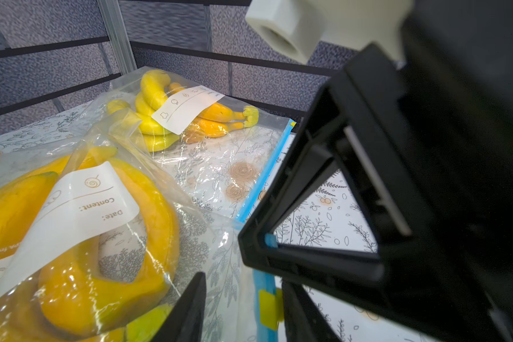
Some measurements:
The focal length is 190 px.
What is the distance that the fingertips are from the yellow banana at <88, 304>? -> 10.6 cm
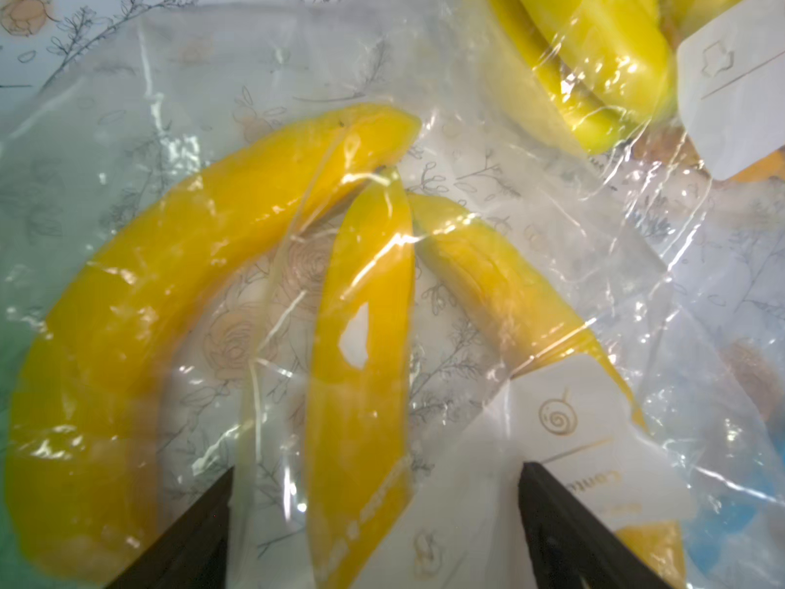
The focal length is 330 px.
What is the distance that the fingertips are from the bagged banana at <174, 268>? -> 9.1 cm
